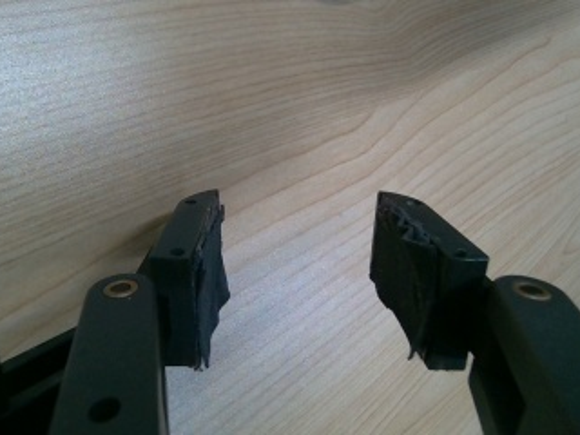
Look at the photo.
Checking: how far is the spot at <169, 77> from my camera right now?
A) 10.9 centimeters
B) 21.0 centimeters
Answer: A
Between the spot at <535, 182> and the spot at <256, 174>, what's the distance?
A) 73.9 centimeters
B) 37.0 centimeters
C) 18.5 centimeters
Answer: C
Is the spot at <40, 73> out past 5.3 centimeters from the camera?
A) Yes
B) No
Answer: A
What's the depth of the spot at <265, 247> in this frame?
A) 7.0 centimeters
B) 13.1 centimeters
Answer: B
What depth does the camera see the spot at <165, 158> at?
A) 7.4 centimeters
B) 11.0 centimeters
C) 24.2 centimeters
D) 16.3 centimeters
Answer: B
